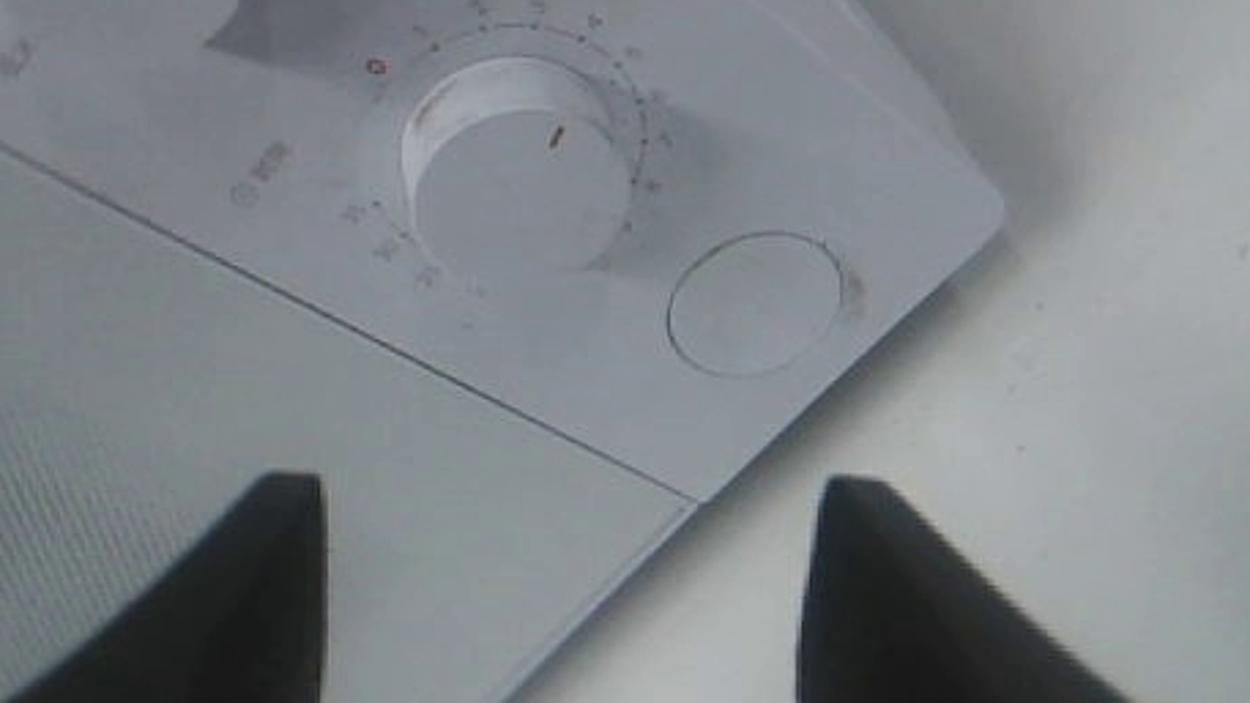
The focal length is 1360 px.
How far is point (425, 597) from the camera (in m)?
0.287
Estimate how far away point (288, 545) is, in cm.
10.4
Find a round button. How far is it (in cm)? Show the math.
Position in the image: (764, 296)
Edges: (674, 346), (835, 265)
Apparent size = sqrt((835 - 674)^2 + (346 - 265)^2) = 180 px
Actual size ≈ 3.4 cm
Distance from the camera = focal length * actual size / apparent size = 1360 * 3.4 / 180 = 25.7 cm
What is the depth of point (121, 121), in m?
0.216
